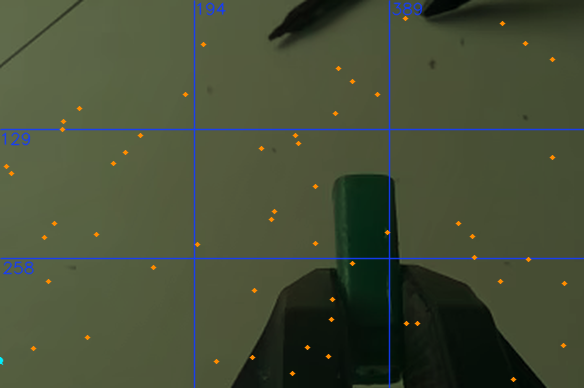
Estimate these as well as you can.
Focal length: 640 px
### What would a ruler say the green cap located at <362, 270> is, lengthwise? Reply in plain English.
Best guess, 3.3 cm.

